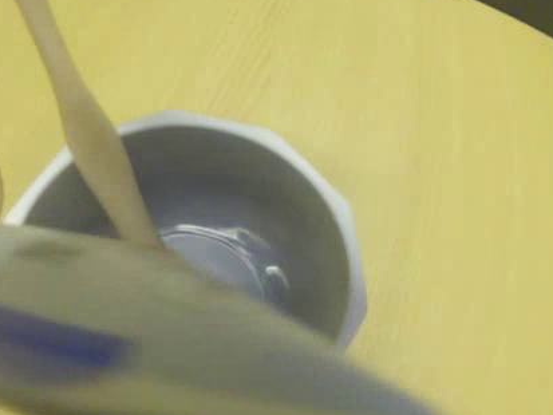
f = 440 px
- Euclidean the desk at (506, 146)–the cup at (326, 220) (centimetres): 23.9
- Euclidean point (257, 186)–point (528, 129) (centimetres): 26.8
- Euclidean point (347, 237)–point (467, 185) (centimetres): 19.3
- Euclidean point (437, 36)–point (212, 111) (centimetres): 21.0
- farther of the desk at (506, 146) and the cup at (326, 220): desk
